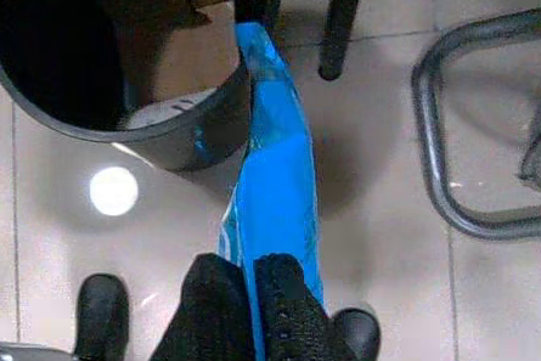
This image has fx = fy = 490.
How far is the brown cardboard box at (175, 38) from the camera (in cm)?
60.3
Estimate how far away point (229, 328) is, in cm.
7.1
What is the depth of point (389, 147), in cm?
60.3
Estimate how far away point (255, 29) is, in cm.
18.6
